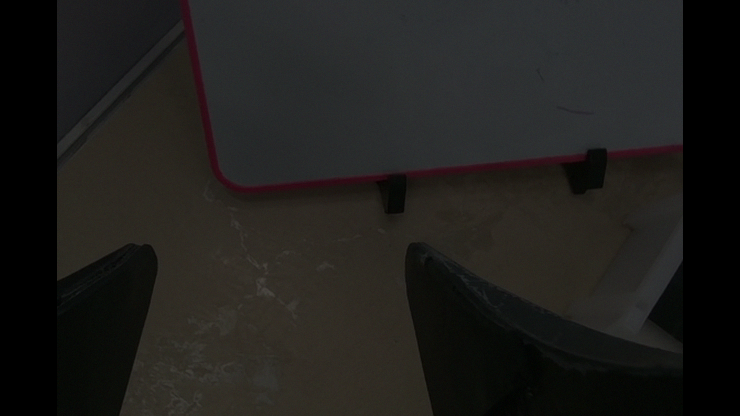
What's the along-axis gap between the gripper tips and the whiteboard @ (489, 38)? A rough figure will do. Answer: Roughly 0.19 metres
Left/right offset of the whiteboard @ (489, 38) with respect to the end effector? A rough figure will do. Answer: 0.13 metres to the right
